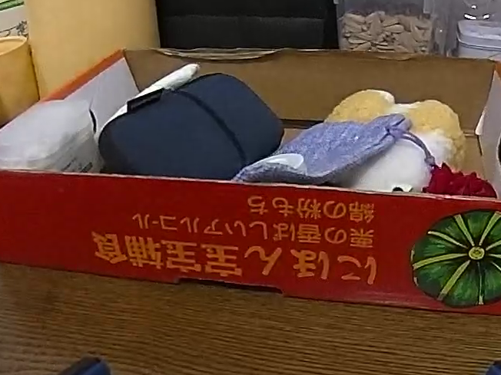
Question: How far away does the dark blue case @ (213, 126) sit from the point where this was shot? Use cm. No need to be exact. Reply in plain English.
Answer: Close to 34 cm.

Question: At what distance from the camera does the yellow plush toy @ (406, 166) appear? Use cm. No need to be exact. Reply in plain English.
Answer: Roughly 33 cm from the viewpoint.

